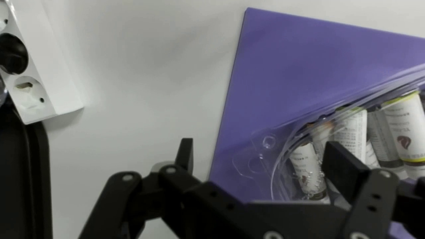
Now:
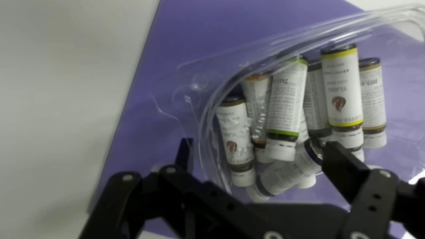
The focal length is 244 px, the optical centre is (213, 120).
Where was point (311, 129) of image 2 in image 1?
[382, 161]
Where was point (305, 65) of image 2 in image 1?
[364, 112]
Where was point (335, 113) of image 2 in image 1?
[402, 150]
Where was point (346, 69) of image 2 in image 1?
[407, 113]
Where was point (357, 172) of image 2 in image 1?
on the gripper
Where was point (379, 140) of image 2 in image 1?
out of view
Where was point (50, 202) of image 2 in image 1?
hidden
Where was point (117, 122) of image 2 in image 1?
[212, 163]
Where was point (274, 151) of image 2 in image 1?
hidden
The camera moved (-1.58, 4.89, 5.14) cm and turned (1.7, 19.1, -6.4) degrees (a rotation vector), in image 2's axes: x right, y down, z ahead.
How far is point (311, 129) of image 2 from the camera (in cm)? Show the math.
In image 1: (382, 161)
Lens distortion: small
With the camera's turn undone = (382, 161) rotated by (-1.7, -19.1, 6.4) degrees = (277, 174)
Disparity in y = 174 - 129 = 45 px
Pixels from centre = 174 - 120 = 54 px
Depth = (focal length * move down - pixels from centre * move ahead) / disparity = (244 * 4.89 - 54 * 5.14) / 45 = (1193.16 - 277.56) / 45 = 915.6 / 45 = 20.3 cm
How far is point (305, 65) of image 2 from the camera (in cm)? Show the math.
In image 1: (364, 112)
Lens distortion: small
With the camera's turn undone = (364, 112) rotated by (-1.7, -19.1, 6.4) degrees = (268, 130)
Disparity in y = 130 - 65 = 65 px
Pixels from centre = 130 - 120 = 10 px
Depth = (focal length * move down - pixels from centre * move ahead) / disparity = (244 * 4.89 - 10 * 5.14) / 65 = (1193.16 - 51.4) / 65 = 1141.76 / 65 = 17.6 cm
